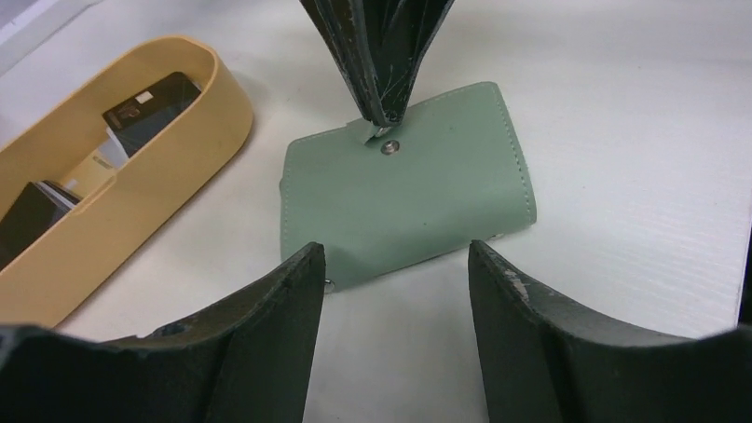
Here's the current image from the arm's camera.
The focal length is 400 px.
side offset the black VIP card near (141, 115) - Left: 15.5 centimetres.
fingertips to the black VIP card near (141, 115) along approach axis - 11.4 centimetres.
